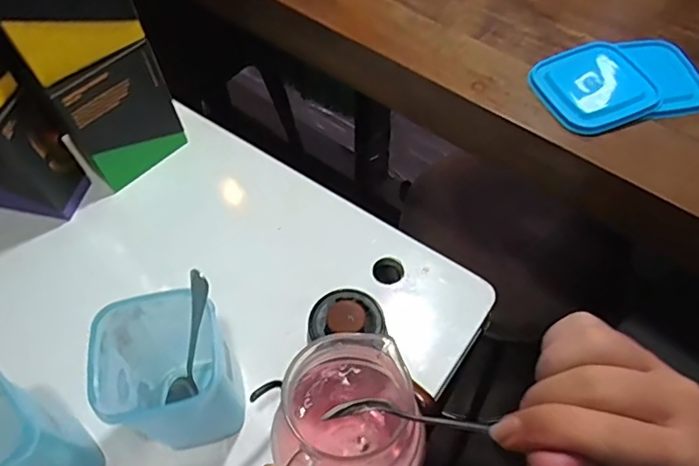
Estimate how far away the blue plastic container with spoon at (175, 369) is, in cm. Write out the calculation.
Edge pixels: (193, 270), (192, 448)
True size across the line of sight ≈ 15.6 cm
Size in the image = √((193 - 192)² + (448 - 270)²) = 178 px
Focal length ≈ 520 px
Depth = focal length · true size / size in the image = 520 · 15.6 / 178 = 45.6 cm
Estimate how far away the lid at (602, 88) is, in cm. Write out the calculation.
Edge pixels: (545, 107), (640, 70)
True size across the line of sight ≈ 9.6 cm
Size in the image = √((640 - 545)² + (107 - 70)²) = 102 px
Depth = focal length · true size / size in the image = 520 · 9.6 / 102 = 48.9 cm
